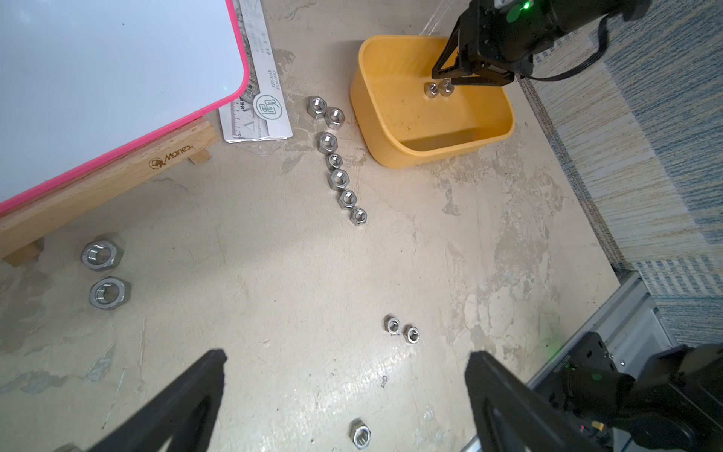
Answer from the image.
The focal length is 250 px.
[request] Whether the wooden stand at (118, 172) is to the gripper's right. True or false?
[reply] false
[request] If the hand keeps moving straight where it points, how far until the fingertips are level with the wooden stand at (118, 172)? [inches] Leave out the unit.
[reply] 5
